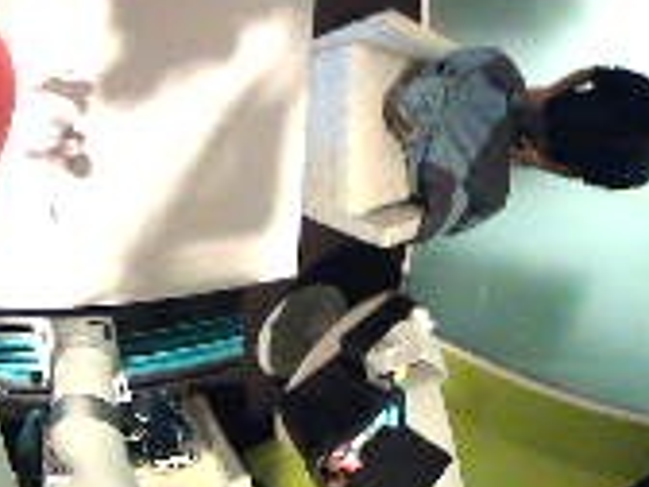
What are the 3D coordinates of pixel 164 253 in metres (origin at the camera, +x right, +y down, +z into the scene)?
(-0.229, 0.025, 0.390)

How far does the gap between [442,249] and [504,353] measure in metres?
0.93

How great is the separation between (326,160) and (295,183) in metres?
0.64

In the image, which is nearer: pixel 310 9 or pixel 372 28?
pixel 310 9

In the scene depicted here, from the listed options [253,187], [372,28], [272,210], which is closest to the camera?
[253,187]

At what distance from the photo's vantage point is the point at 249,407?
1.68 m

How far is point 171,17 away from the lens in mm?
276

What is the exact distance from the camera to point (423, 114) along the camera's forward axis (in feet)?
3.38

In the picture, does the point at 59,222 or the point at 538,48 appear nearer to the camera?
the point at 59,222

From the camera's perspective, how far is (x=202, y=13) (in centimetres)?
29.8

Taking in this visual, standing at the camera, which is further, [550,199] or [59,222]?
[550,199]

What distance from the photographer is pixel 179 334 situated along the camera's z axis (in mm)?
493

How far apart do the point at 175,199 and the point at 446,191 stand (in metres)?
1.04

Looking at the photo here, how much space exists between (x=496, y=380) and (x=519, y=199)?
117.9 centimetres

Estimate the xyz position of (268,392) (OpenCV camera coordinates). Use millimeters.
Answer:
(-315, 926, 1733)

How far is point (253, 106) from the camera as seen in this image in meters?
0.40

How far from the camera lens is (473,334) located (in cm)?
217.2

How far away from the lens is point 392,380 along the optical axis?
1.17 metres

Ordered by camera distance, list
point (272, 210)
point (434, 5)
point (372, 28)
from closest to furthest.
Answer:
1. point (272, 210)
2. point (372, 28)
3. point (434, 5)

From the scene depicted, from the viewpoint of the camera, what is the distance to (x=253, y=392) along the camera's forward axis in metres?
1.65

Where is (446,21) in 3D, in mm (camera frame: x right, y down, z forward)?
(960, -1543, 1630)

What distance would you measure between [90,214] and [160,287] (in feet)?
0.49

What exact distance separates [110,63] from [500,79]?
1332 mm
